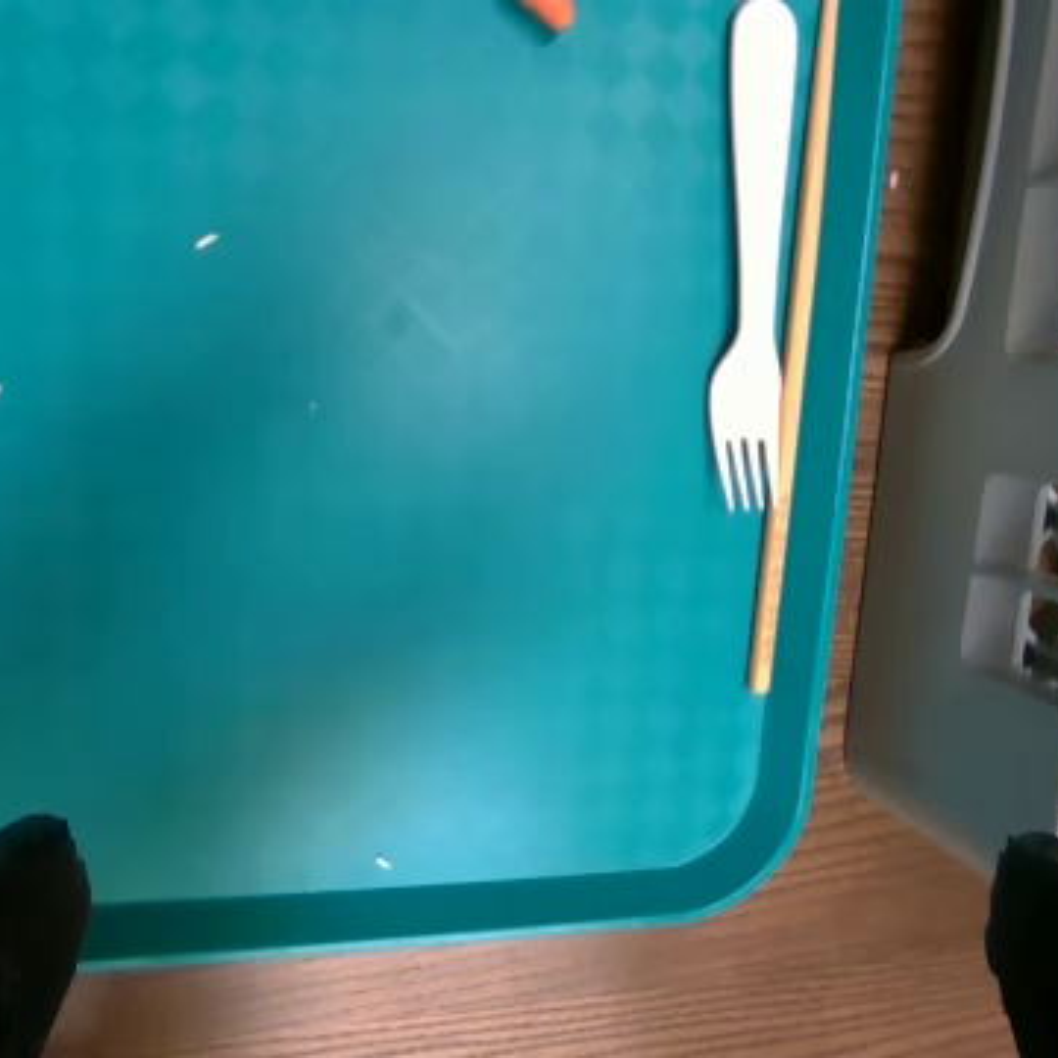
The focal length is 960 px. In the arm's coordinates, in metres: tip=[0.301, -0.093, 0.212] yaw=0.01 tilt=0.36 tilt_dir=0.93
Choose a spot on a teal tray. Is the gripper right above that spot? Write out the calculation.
Teal tray: pixel (298, 556)
Where the gripper would land: (381, 522)
Gap right in the image ≈ -0.026 m
Gap up in the image ≈ -0.011 m
Image right, in the arm's axes = (cos(yaw), sin(yaw)) = (cos(0.01), sin(0.01)) = (1.000, 0.010)
Image up, in the arm's axes = (-sin(yaw), cos(yaw)) = (-0.010, 1.000)
Move = gap right · image right + gap up · image up = -0.026 · (1.000, 0.010) + (-0.011) · (-0.010, 1.000) = (-0.026, -0.011) m
New position = tip + move = (0.301, -0.093) + (-0.026, -0.011) = (0.275, -0.104) m
Distance to move = √((-0.026)² + (-0.011)²) = 0.028 m
Lined up (within 0.02 m)? 0.028 ≥ 0.02, so no
